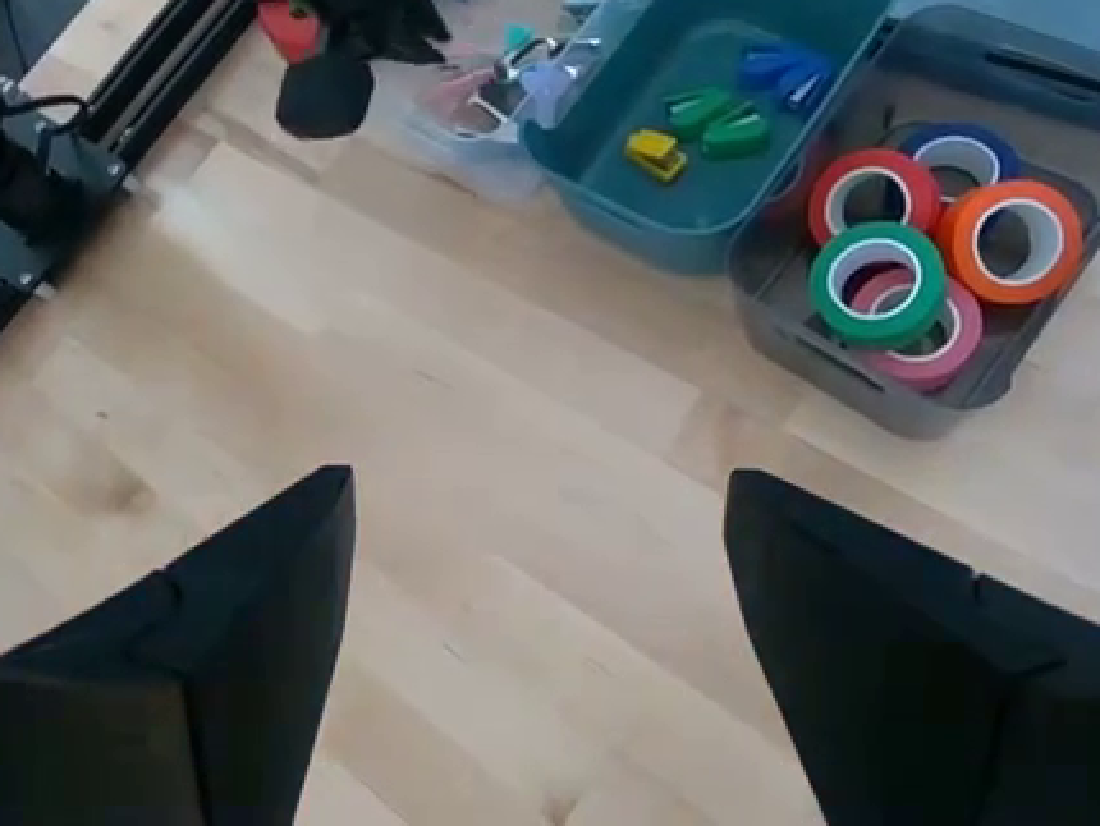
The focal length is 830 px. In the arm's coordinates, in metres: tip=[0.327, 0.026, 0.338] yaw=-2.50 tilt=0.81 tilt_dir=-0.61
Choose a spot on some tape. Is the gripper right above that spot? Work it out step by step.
Tape: at (891, 246)
Spot straight below the gripper: (714, 658)
Error right in the picture ≈ 0.110 m
Error up in the picture ≈ 0.189 m
Picture right, in the arm's axes = (cos(yaw), sin(yaw)) = (cos(-2.50), sin(-2.50)) = (-0.801, -0.598)
Picture up, in the arm's axes = (-sin(yaw), cos(yaw)) = (0.598, -0.801)
Move = error right × picture right + error up × picture up = 0.110 × (-0.801, -0.598) + 0.189 × (0.598, -0.801) = (0.025, -0.217) m
New position = tip + move = (0.327, 0.026) + (0.025, -0.217) = (0.352, -0.191) m
Length of the move = √(0.025² + (-0.217)²) = 0.218 m
Lined up (within 0.02 m)? 0.218 ≥ 0.02, so no
